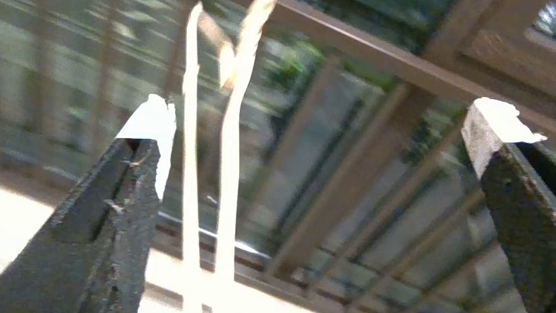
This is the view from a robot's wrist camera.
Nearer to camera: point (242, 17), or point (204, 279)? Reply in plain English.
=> Point (242, 17) is the nearer one.
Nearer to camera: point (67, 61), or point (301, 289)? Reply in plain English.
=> Point (67, 61) is the nearer one.
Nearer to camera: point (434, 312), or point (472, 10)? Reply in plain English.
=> Point (472, 10) is the nearer one.
